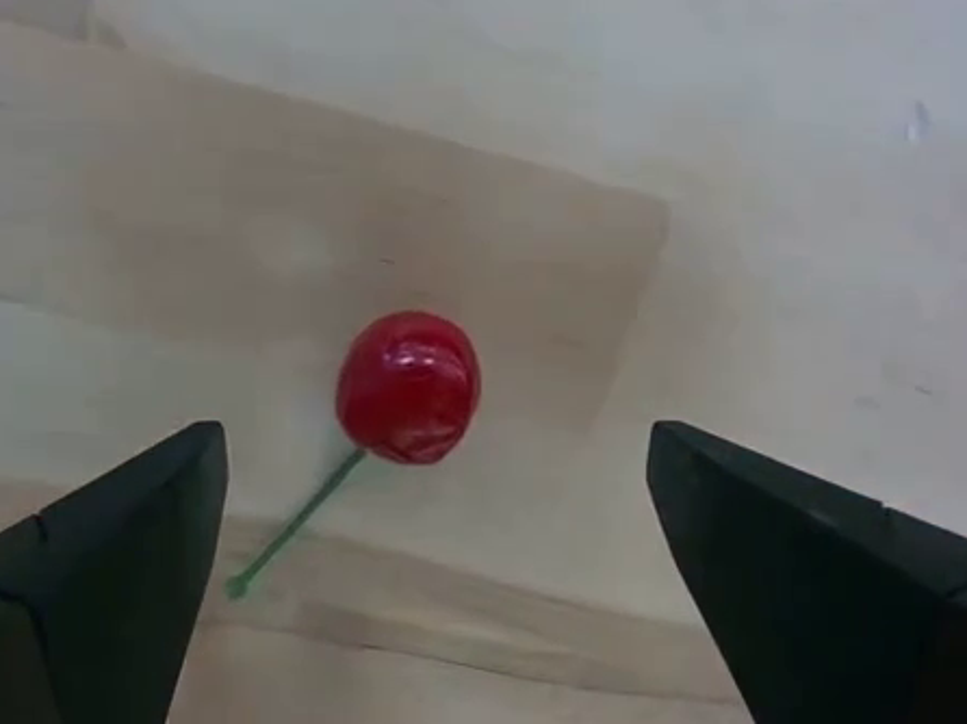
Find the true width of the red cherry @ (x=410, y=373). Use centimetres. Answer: approx. 2.1 cm
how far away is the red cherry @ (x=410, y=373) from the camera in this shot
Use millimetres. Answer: approx. 105 mm
